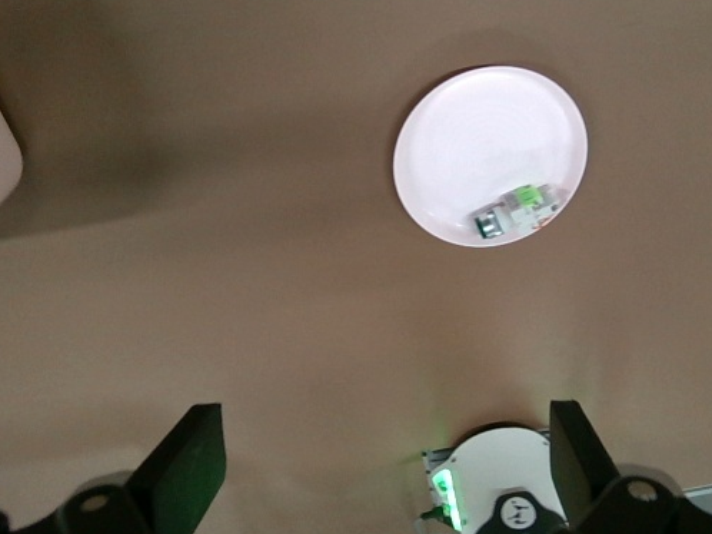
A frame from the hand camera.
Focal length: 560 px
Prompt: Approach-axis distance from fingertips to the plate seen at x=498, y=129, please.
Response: 36.8 centimetres

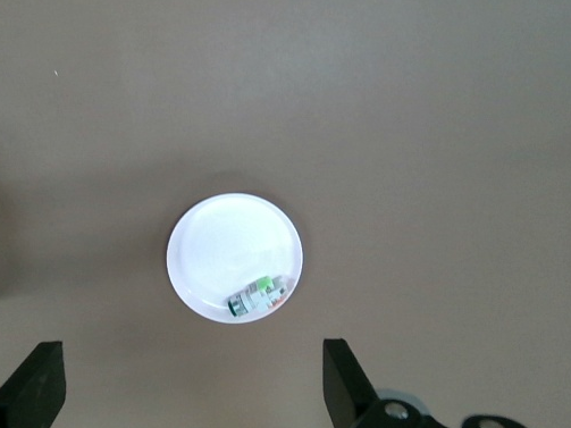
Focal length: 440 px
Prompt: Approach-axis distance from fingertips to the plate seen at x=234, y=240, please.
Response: 43.6 centimetres

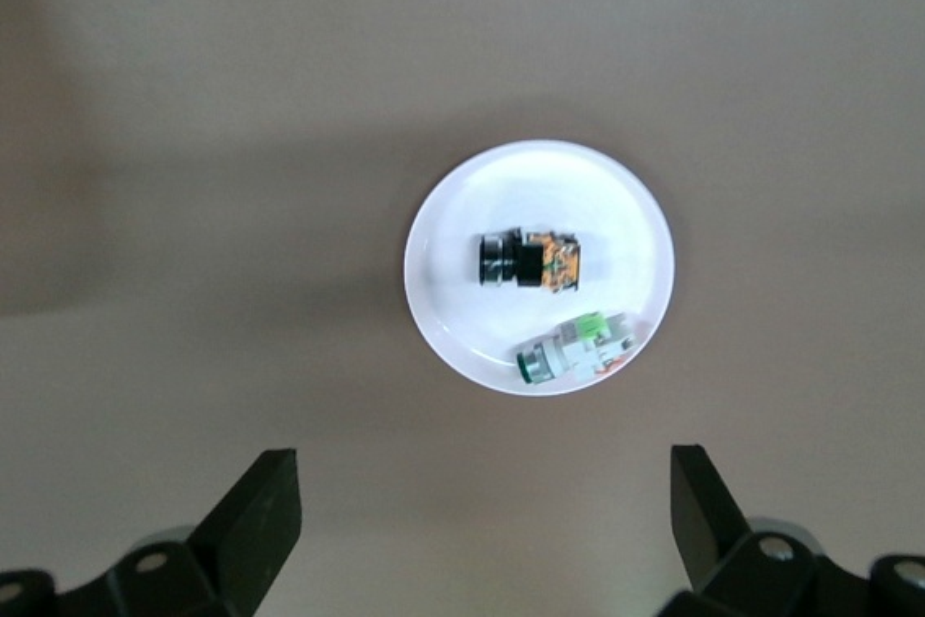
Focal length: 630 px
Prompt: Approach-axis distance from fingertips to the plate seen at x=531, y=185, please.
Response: 27.2 centimetres

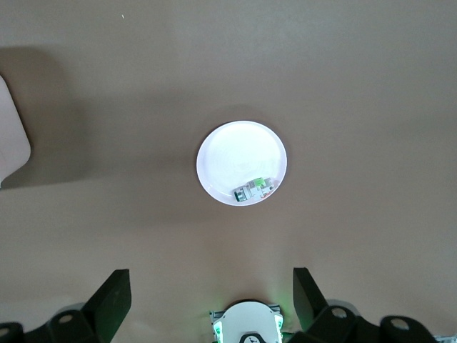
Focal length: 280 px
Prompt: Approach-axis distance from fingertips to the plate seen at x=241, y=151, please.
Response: 41.1 centimetres

